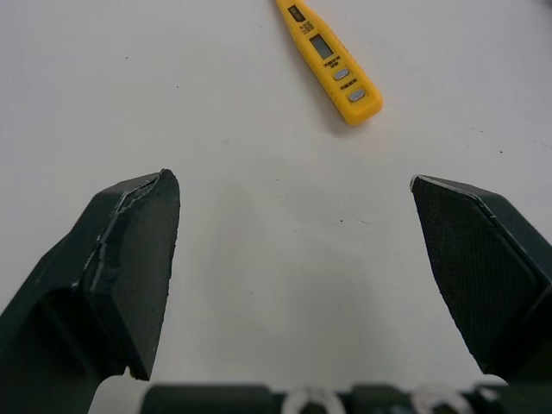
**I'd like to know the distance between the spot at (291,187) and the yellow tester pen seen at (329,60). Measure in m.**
0.074 m

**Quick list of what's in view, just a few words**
yellow tester pen, black gripper jaws, white surface

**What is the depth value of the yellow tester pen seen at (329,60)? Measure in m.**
0.172 m

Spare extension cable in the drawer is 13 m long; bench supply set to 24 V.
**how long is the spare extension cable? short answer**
13 m

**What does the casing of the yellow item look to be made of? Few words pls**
hard plastic

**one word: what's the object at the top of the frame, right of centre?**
tester

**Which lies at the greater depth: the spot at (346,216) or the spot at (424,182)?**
The spot at (346,216)

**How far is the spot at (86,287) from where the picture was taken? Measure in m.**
0.054 m

